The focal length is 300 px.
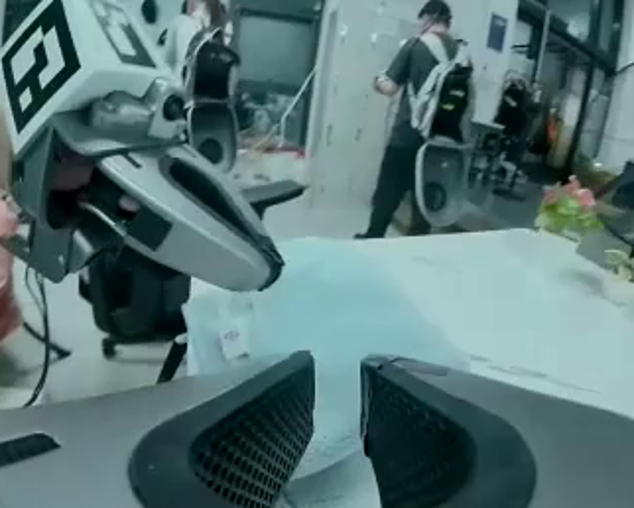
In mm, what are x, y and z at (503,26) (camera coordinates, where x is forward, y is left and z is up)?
(2593, -2276, 2743)

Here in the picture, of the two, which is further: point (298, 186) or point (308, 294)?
point (298, 186)

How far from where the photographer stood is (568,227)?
14.83 inches

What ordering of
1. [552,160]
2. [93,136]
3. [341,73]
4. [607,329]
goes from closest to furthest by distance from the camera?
[93,136] < [607,329] < [341,73] < [552,160]

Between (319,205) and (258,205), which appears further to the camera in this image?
(319,205)

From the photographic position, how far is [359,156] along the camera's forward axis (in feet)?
8.797

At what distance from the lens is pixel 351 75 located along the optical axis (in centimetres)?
228.4

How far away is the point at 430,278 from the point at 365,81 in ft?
8.213

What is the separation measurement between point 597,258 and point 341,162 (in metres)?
2.485

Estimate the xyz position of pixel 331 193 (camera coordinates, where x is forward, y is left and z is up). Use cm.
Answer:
(281.1, -14.0, 57.5)

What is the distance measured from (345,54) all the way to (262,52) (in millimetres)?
1009

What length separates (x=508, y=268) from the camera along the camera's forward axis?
42.2 cm

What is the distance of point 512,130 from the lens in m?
3.082

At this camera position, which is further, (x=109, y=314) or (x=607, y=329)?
(x=109, y=314)

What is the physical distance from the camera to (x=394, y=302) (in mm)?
326

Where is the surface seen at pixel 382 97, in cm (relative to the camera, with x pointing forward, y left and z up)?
(243.0, -59.5, 142.3)

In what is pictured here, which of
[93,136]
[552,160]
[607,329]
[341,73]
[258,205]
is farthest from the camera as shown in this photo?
[552,160]

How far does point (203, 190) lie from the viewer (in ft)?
0.585

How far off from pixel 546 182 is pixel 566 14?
9.279 ft

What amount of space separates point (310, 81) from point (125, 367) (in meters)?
2.973

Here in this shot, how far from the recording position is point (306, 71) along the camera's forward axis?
2814 mm

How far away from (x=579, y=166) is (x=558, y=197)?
573.8 centimetres

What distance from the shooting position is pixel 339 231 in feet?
7.767
